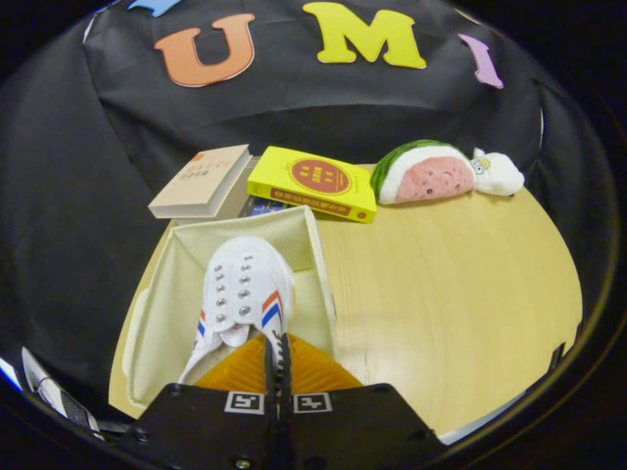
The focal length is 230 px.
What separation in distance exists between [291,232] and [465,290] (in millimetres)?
328

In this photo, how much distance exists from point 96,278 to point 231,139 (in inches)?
27.55

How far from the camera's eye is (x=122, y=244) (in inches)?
22.37

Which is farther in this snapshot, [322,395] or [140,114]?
[140,114]

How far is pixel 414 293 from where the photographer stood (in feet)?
1.114

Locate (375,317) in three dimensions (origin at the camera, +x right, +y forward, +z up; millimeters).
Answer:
(99, 316, -143)

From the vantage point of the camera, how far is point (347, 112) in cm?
57.1

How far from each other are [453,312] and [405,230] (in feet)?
0.743

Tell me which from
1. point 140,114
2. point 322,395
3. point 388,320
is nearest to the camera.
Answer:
point 322,395

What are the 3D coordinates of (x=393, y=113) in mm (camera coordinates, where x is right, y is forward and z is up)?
(268, 575, 433)

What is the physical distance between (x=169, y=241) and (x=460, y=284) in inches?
18.50

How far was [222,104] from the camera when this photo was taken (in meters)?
0.507

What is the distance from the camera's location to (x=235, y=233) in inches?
11.00

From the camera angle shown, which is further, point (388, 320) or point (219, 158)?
point (219, 158)

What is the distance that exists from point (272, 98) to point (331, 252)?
0.512m

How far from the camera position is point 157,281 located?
214 mm

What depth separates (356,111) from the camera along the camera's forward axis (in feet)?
1.870

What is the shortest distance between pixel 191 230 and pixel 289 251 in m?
0.141

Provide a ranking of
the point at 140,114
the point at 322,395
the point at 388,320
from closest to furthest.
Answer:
the point at 322,395 < the point at 388,320 < the point at 140,114

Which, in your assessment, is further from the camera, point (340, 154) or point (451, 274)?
point (340, 154)

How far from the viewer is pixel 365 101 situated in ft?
1.787

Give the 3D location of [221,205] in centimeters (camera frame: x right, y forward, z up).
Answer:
(-17.4, 40.3, 6.5)

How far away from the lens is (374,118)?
1.932ft
